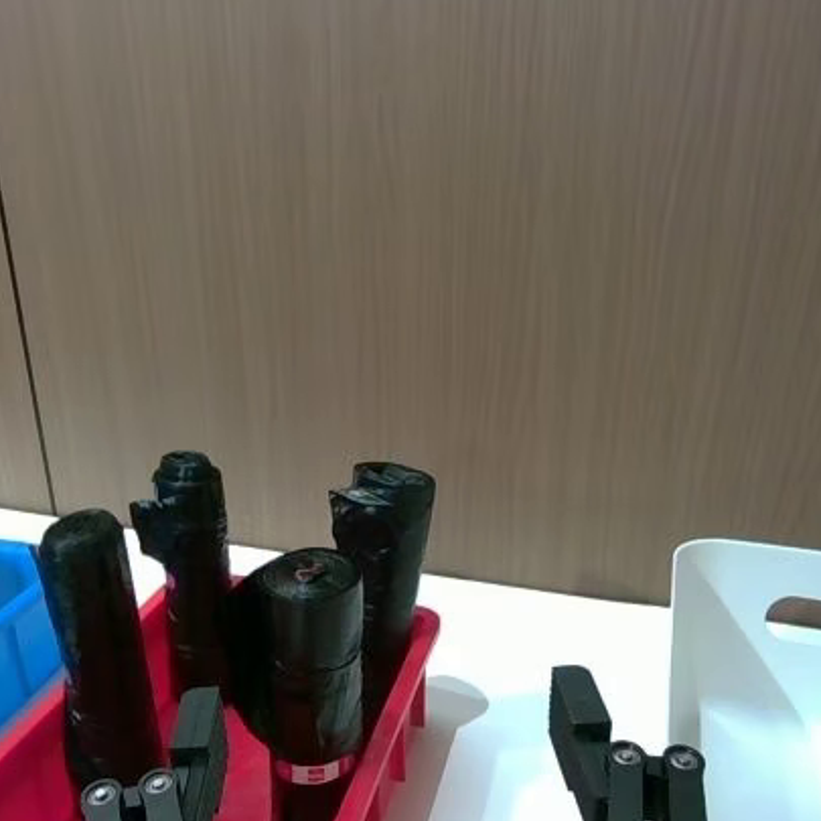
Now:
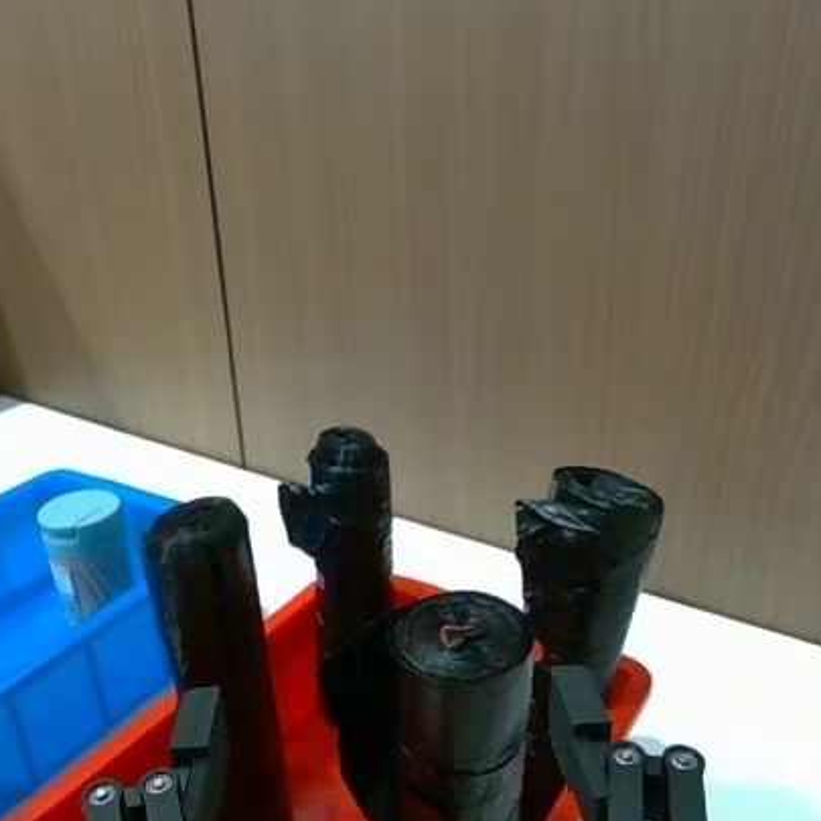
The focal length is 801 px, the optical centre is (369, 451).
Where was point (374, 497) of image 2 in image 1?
[212, 504]
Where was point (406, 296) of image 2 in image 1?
[205, 346]
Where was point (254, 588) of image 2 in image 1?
[130, 585]
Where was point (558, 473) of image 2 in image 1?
[357, 467]
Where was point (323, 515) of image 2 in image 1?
[171, 523]
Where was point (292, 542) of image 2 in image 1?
[144, 550]
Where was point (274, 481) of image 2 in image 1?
hidden
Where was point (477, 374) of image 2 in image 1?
[272, 407]
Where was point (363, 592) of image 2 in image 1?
[207, 588]
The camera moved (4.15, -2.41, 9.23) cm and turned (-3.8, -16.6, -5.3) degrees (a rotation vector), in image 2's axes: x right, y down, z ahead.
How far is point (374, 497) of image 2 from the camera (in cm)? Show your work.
Same point in image 1: (212, 504)
Lens distortion: small
With the camera's turn undone = (212, 504) rotated by (3.8, 16.6, 5.3) degrees = (444, 446)
Parallax in x = 444 - 374 = 70 px
Pixels from centre = 444 - 369 = 75 px
Depth = (focal length × move right - pixels from centre × move ahead) / parallax = (801 × 4.15 - 75 × 9.23) / 70 = (3324.15 - 692.25) / 70 = 2631.9 / 70 = 37.6 cm
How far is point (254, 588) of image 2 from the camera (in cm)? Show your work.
Same point in image 1: (130, 585)
Lens distortion: small
With the camera's turn undone = (130, 585) rotated by (3.8, 16.6, 5.3) degrees = (361, 515)
Parallax in x = 361 - 254 = 107 px
Pixels from centre = 361 - 369 = -8 px
Depth = (focal length × move right - pixels from centre × move ahead) / parallax = (801 × 4.15 - (-8) × 9.23) / 107 = (3324.15 - (-73.84)) / 107 = 3397.99 / 107 = 31.8 cm
